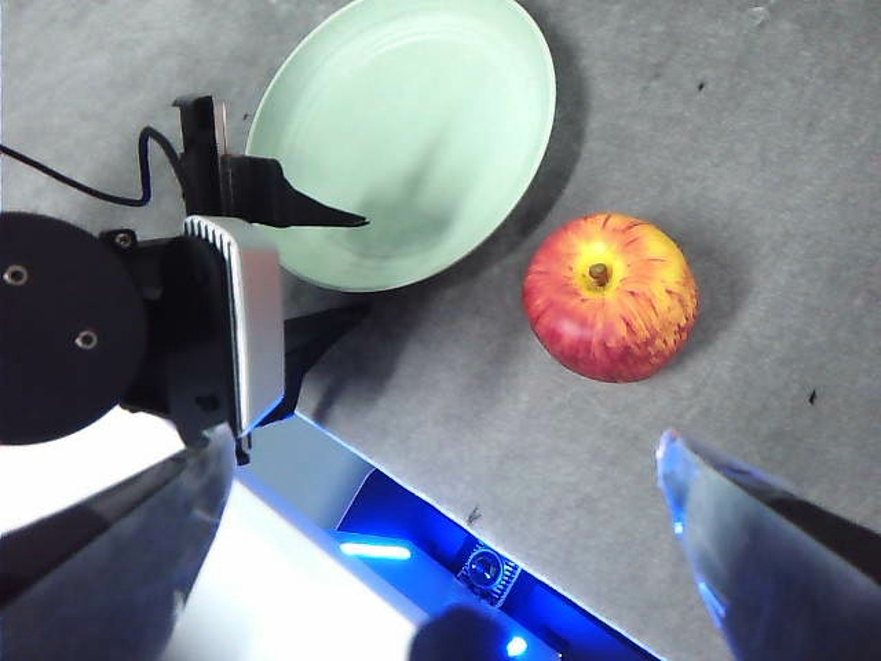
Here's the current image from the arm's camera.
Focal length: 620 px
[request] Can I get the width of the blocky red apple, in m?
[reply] ~0.072 metres.
